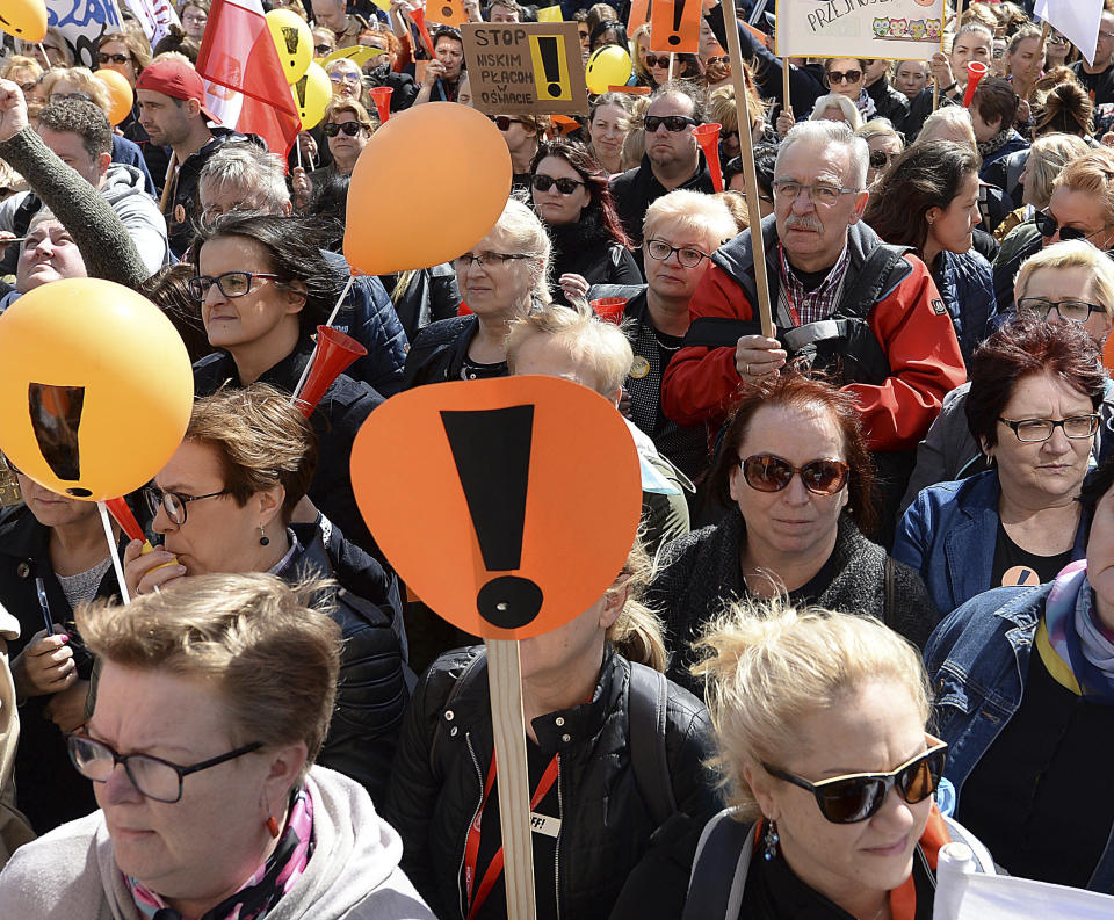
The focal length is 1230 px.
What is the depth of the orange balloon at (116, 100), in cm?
778.1
